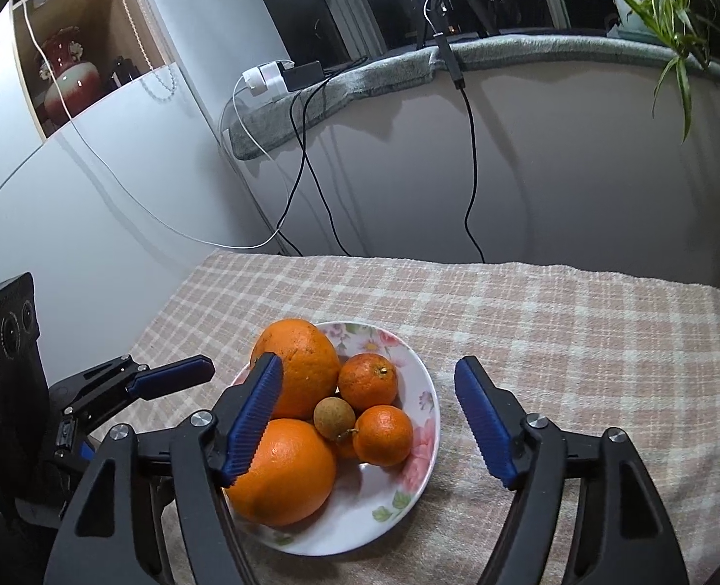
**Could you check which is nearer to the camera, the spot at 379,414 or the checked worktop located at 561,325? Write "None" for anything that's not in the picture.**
the spot at 379,414

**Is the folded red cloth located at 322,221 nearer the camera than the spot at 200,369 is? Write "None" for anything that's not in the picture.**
None

